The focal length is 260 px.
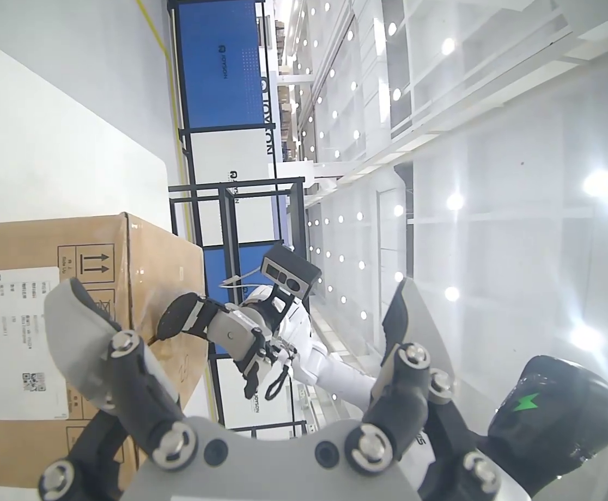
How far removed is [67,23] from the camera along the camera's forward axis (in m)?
1.15

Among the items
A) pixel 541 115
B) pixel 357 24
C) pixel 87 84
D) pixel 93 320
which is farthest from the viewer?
pixel 357 24

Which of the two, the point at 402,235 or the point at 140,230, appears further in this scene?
the point at 402,235

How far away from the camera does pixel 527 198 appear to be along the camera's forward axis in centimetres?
421.8

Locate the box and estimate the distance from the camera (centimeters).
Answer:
(4,248), 18.2 centimeters

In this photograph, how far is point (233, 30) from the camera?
300.6cm

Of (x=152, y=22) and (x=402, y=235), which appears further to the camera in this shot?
(x=402, y=235)

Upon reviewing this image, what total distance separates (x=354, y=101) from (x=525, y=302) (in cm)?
454.2

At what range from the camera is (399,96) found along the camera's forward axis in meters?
4.88

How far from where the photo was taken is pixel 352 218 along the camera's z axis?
20.636 ft

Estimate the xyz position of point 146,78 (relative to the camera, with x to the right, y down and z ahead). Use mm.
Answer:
(-1385, -1545, 2201)

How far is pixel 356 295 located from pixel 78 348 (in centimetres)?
655.7

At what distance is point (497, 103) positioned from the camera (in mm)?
4198

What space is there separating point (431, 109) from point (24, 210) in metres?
5.35

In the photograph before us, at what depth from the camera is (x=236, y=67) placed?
119.62 inches

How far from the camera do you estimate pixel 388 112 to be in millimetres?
5144

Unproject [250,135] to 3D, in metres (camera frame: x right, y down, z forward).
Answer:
(-0.632, -1.368, 3.134)

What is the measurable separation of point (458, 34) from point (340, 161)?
2.59m
